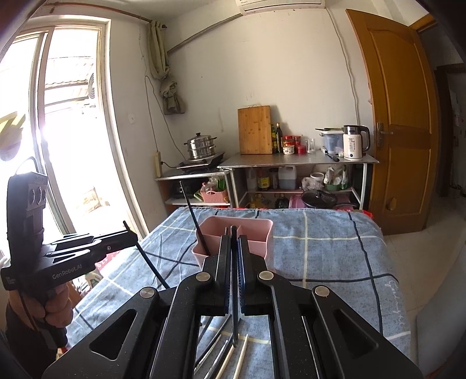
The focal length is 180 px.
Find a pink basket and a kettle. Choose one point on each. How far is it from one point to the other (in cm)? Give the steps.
Pink basket: at (211, 196), depth ≈ 144.6 cm
Kettle: at (353, 150), depth ≈ 96.2 cm
Offset in the image plane ≈ 101.8 cm
Depth offset = 144.6 − 96.2 = 48.4 cm
Total distance = √(offset in the image plane² + depth offset²) = √(101.8² + 48.4²) = 112.7 cm
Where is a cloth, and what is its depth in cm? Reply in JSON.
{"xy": [332, 249], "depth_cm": 39.7}
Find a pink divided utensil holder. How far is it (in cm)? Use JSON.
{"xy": [258, 229], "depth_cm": 35.3}
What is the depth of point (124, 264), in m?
0.47
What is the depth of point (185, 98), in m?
1.64
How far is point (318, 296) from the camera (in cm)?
6.1
